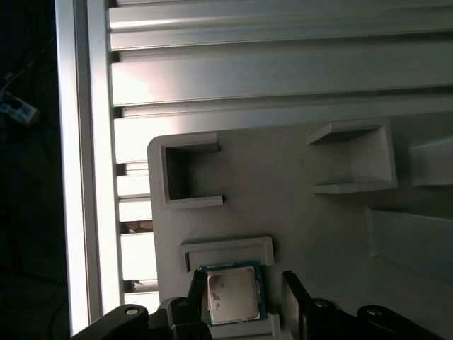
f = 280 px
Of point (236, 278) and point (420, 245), point (420, 245) is higher.
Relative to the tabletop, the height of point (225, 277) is 2cm.
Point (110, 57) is 0cm above the tabletop.
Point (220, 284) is 2cm above the tabletop.
